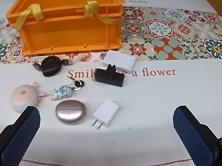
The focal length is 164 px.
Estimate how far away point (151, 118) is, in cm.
31.7
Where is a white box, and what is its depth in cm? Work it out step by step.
Location: (119, 60)
Edge pixels: (104, 57), (133, 65)
Apparent span = √((133 - 104)² + (65 - 57)²) = 30 px
Actual span ≈ 7.6 cm
Distance = focal length × actual span / apparent span = 164 × 7.6 / 30 = 41.5 cm
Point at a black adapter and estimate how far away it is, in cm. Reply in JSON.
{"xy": [109, 77], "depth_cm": 36.3}
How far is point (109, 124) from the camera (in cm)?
31.2
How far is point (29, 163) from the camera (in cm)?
24.8
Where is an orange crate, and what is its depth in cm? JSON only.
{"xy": [67, 21], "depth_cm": 38.2}
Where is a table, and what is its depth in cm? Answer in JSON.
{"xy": [156, 117], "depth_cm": 31.8}
